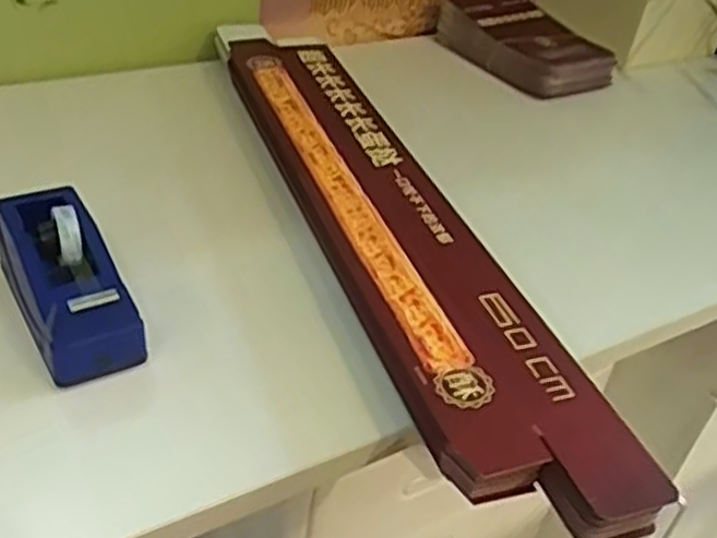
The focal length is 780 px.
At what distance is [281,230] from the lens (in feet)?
2.300

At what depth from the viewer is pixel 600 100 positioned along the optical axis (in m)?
1.048

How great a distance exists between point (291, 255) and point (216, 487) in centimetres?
24.0

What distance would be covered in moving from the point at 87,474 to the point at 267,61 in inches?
21.00

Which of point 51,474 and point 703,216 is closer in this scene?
point 51,474

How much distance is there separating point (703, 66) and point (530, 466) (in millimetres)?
833

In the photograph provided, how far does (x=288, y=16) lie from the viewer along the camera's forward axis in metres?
0.993

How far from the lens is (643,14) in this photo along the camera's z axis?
3.347 feet

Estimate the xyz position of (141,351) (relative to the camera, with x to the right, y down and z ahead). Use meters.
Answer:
(-0.150, 0.057, 0.538)

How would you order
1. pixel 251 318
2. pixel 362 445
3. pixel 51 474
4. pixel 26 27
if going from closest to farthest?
pixel 51 474 < pixel 362 445 < pixel 251 318 < pixel 26 27

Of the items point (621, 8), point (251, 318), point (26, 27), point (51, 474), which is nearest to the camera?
point (51, 474)

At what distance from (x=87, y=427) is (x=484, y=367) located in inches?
10.39

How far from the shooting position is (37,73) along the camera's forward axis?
2.827 feet

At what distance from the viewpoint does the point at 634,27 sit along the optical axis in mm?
1043

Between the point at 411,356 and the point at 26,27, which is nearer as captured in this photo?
the point at 411,356

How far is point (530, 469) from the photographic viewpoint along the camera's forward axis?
1.570 feet

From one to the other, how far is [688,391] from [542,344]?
427mm

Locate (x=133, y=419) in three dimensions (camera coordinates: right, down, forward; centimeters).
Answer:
(-15.1, 10.1, 51.9)

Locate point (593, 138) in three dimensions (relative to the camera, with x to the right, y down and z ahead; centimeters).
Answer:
(31.5, -17.6, 106.2)

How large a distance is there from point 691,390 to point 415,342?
1.628ft

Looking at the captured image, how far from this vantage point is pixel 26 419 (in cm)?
49.8

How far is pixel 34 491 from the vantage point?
459 mm

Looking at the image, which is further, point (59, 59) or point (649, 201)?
point (649, 201)
